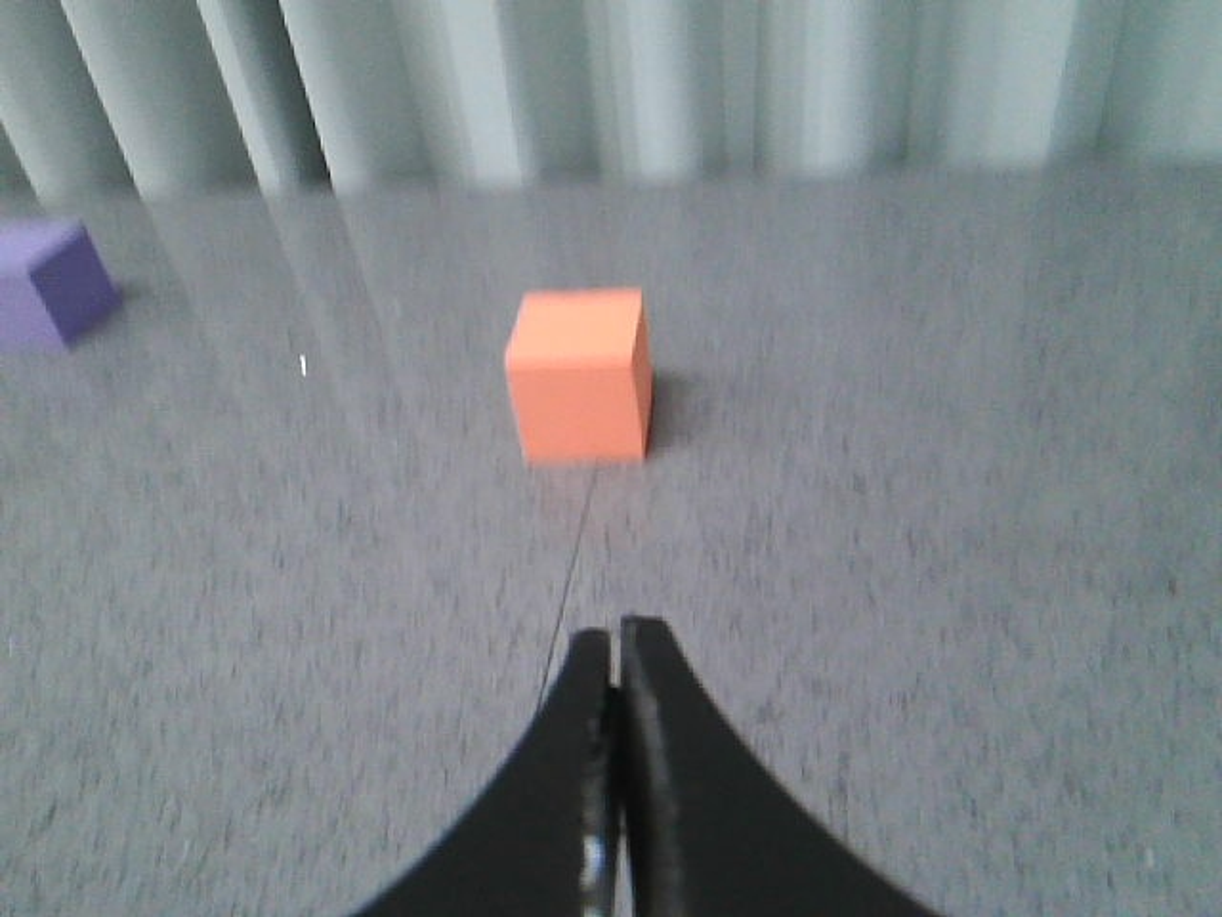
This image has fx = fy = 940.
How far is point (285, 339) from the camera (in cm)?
58.5
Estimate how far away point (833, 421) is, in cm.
46.5
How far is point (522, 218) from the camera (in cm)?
68.7
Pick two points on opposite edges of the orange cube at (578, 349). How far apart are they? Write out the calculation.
Actual size ~ 8.4 cm
Opposite edges: (576, 291), (582, 459)
Size in pixels = sqrt((582 - 576)**2 + (459 - 291)**2) = 168 px
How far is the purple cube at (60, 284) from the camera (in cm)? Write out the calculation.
Actual size ~ 8.7 cm
Opposite edges: (60, 220), (60, 350)
Size in pixels = 350 - 220 = 130 px
Depth = focal length * actual size / size in pixels = 940 * 8.7 / 130 = 62.9 cm
